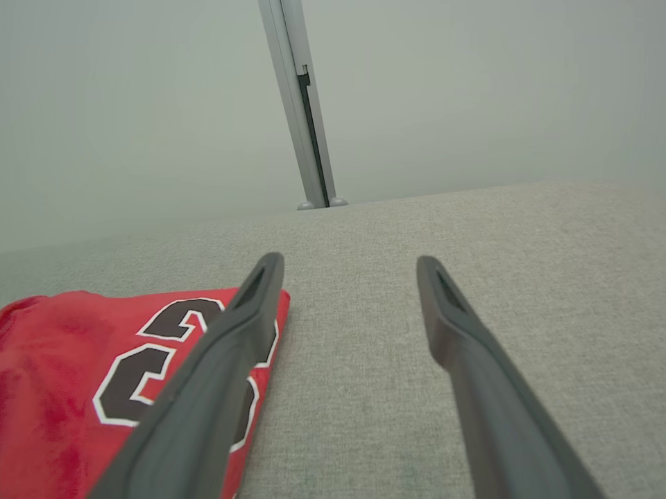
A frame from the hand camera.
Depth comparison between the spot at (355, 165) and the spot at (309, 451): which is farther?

spot at (355, 165)

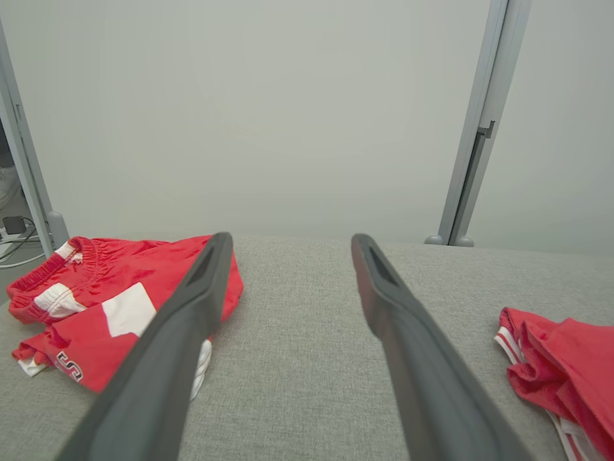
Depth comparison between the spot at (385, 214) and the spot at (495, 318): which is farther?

spot at (385, 214)

